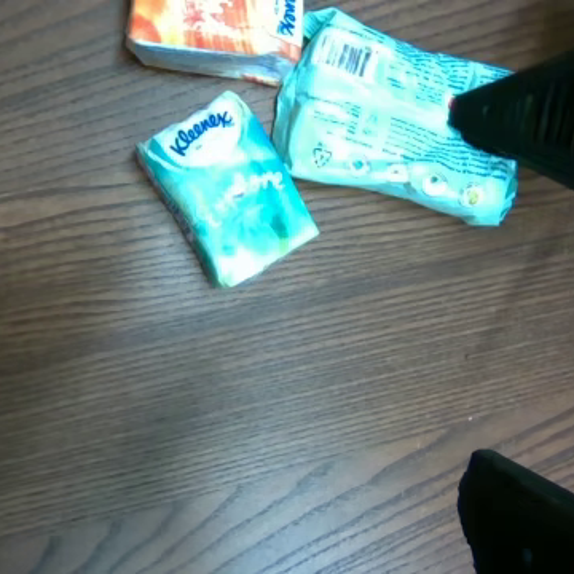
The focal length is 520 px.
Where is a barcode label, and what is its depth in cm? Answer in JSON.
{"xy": [345, 55], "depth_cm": 23.3}
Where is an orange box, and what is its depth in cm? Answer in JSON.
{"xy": [231, 39], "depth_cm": 21.8}
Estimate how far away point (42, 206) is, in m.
0.239
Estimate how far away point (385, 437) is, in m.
0.273
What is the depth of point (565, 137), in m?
0.214
